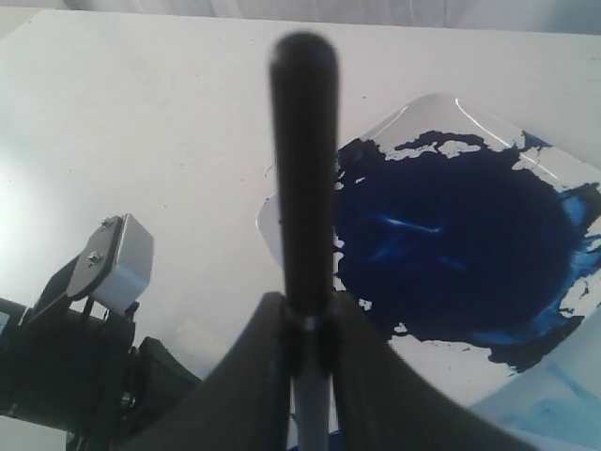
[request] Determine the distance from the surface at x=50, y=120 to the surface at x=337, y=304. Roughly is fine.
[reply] 28 in
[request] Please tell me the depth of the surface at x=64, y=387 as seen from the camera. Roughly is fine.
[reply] 10 in
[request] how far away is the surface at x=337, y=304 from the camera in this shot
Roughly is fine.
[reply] 4 in
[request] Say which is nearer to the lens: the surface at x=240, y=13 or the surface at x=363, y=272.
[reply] the surface at x=363, y=272
